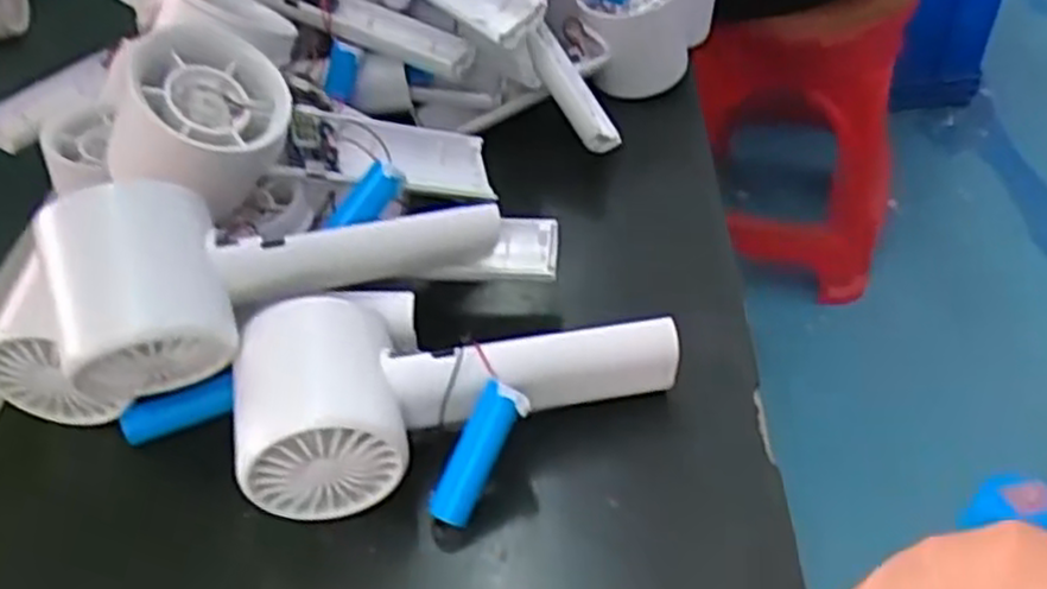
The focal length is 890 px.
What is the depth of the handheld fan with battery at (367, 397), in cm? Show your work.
Opposite edges: (232, 372), (678, 372)
Physical size ≈ 15.6 cm
Apparent size = 678 - 232 = 446 px
Distance from the camera = focal length * physical size / apparent size = 890 * 15.6 / 446 = 31.1 cm
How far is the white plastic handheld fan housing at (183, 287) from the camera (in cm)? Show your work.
Opposite edges: (52, 302), (499, 210)
Physical size ≈ 16.7 cm
Apparent size = sqrt((499 - 52)^2 + (302 - 210)^2) = 456 px
Distance from the camera = focal length * physical size / apparent size = 890 * 16.7 / 456 = 32.6 cm
